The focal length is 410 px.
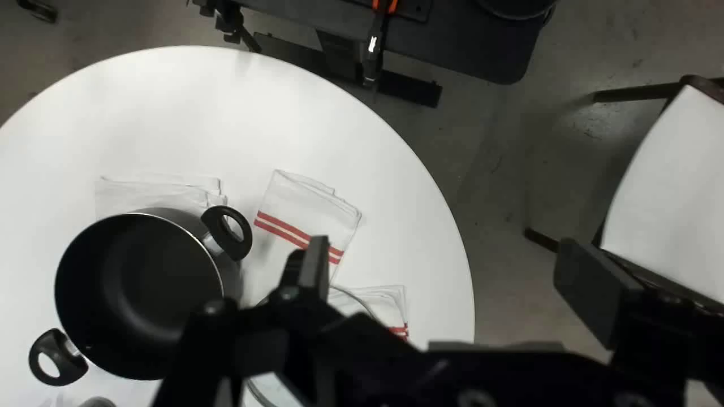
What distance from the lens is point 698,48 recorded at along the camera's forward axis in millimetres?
1316

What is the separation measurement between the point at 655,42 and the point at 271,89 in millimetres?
1303

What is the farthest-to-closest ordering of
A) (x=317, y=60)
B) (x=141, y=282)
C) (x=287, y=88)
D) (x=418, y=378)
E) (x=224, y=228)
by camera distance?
(x=317, y=60) → (x=141, y=282) → (x=287, y=88) → (x=224, y=228) → (x=418, y=378)

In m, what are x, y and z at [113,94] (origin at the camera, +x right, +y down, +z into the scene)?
(-0.399, -0.178, 0.664)

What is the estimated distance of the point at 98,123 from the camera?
2.201 feet

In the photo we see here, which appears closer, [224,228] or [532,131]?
[224,228]

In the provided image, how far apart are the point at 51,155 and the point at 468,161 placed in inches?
43.48

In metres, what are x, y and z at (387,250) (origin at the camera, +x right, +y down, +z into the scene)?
(0.039, 0.072, 0.670)

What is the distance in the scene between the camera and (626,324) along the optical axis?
0.100 m

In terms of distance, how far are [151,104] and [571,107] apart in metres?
1.233

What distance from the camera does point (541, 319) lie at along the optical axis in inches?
56.37

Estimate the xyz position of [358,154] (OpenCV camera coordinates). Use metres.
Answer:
(-0.007, -0.081, 0.654)

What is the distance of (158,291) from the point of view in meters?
0.697

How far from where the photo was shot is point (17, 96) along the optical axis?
4.718ft

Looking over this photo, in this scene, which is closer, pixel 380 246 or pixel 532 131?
pixel 380 246

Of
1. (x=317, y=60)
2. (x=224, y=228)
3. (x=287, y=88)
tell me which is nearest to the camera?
(x=224, y=228)

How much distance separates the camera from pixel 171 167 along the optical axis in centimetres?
67.4

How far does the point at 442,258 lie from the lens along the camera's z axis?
0.668 m

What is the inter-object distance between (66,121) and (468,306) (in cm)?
71.8

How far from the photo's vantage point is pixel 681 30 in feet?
4.298

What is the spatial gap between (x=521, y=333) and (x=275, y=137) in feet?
3.874

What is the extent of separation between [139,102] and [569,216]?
1287 mm

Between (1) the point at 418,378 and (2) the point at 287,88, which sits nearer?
(1) the point at 418,378
